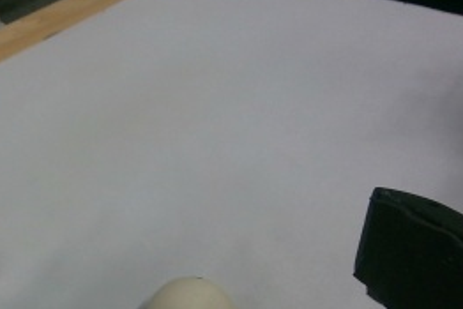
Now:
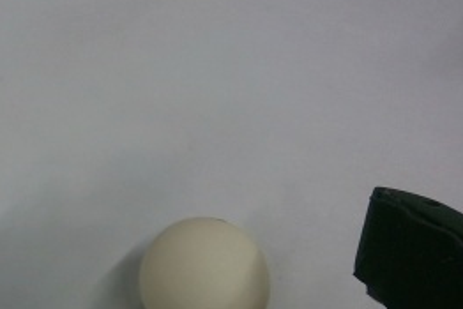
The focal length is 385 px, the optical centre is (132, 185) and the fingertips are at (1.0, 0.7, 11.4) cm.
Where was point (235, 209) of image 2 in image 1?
[217, 267]
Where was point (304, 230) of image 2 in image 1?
[274, 280]
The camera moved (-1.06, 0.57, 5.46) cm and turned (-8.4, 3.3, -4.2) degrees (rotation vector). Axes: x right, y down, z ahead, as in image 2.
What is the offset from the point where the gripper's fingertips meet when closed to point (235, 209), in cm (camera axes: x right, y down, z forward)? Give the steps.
Match in image 1: (217, 267)
Lens distortion: small
Without the rotation = (217, 267) rotated by (8.4, -3.3, 4.2) degrees = (188, 214)
Shift in x = 188 - 235 = -47 px
Pixels from centre = 188 - 132 = 56 px
Depth = (focal length * move right - pixels from centre * move ahead) / shift = (385 * (-1.06) - 56 * 5.46) / (-47) = (-408.1 - 305.76) / (-47) = -713.86 / (-47) = 15.2 cm
Right of the camera = (x - centre x) * depth / focal length = (235 - 132) * 15.2 / 385 = 4.1 cm
Down from the camera = (y - centre y) * depth / focal length = (209 - 185) * 15.2 / 385 = 0.9 cm
Offset = (right, down, depth) - fingertips = (4.1, 0.9, 15.2) - (1.0, 0.7, 11.4) = (3.1, 0.2, 3.8) cm
If I closed now, would that point be between the fingertips? no
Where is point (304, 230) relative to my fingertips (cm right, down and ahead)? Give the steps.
Match in image 1: (274, 280)
Lens distortion: small
Without the rotation = (274, 280) rotated by (8.4, -3.3, 4.2) degrees = (241, 229)
Shift in x = 241 - 304 = -63 px
Pixels from centre = 241 - 132 = 109 px
Depth = (focal length * move right - pixels from centre * move ahead) / shift = (385 * (-1.06) - 109 * 5.46) / (-63) = (-408.1 - 595.14) / (-63) = -1003.24 / (-63) = 15.9 cm
Right of the camera = (x - centre x) * depth / focal length = (304 - 132) * 15.9 / 385 = 7.1 cm
Down from the camera = (y - centre y) * depth / focal length = (230 - 185) * 15.9 / 385 = 1.9 cm
Offset = (right, down, depth) - fingertips = (7.1, 1.9, 15.9) - (1.0, 0.7, 11.4) = (6.1, 1.2, 4.5) cm
If I closed now, would that point be between the fingertips? no
